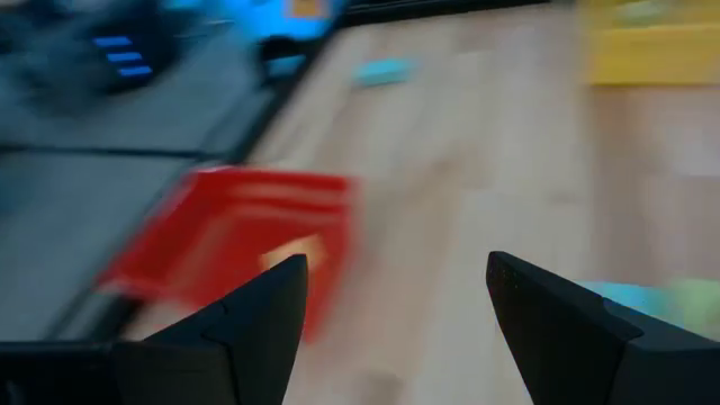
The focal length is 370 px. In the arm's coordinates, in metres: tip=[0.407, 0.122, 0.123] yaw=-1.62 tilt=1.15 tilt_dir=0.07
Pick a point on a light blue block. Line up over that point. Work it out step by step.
Light blue block: at (388, 71)
Where the gripper would land: (445, 402)
Error right in the image ≈ -0.008 m
Error up in the image ≈ 0.342 m
Image right, in the arm's axes = (cos(yaw), sin(yaw)) = (cos(-1.62), sin(-1.62)) = (-0.049, -0.999)
Image up, in the arm's axes = (-sin(yaw), cos(yaw)) = (0.999, -0.049)
Move = error right · image right + error up · image up = -0.008 · (-0.049, -0.999) + 0.342 · (0.999, -0.049) = (0.342, -0.009) m
New position = tip + move = (0.407, 0.122) + (0.342, -0.009) = (0.749, 0.113) m
Distance to move = √(0.342² + (-0.009)²) = 0.342 m
Lined up to begin with (within 0.02 m)? 0.342 ≥ 0.02, so no
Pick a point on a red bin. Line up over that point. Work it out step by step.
Red bin: at (243, 217)
Where the gripper would land: (445, 402)
Error right in the image ≈ -0.152 m
Error up in the image ≈ 0.157 m
Image right, in the arm's axes = (cos(yaw), sin(yaw)) = (cos(-1.62), sin(-1.62)) = (-0.049, -0.999)
Image up, in the arm's axes = (-sin(yaw), cos(yaw)) = (0.999, -0.049)
Move = error right · image right + error up · image up = -0.152 · (-0.049, -0.999) + 0.157 · (0.999, -0.049) = (0.164, 0.144) m
New position = tip + move = (0.407, 0.122) + (0.164, 0.144) = (0.571, 0.266) m
Distance to move = √(0.164² + 0.144²) = 0.218 m
Lined up to begin with (within 0.02 m)? 0.218 ≥ 0.02, so no
